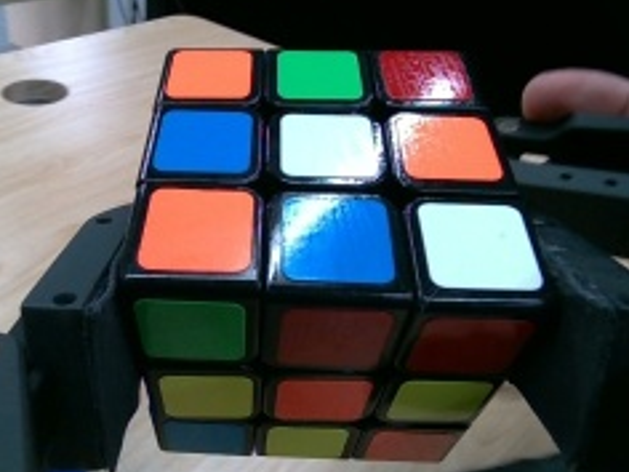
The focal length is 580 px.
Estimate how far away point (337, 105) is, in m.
0.09
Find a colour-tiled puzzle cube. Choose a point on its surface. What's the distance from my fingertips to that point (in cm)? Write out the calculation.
Where the fingertips would meet: at (309, 247), depth ~ 11.2 cm
Colour-tiled puzzle cube: at (334, 284), depth ~ 7.5 cm
Ahead = object depth - fingertip depth = 7.5 - 11.2 = -3.7 cm
Right of the fingertips ~ 0.0 cm
Down from the fingertips ~ 0.4 cm
Total distance = sqrt(ahead**2 + right**2 + down**2) = sqrt((-3.7)**2 + 0.0**2 + 0.4**2) = 3.7 cm
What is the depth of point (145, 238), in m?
0.08
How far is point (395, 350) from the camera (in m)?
0.08
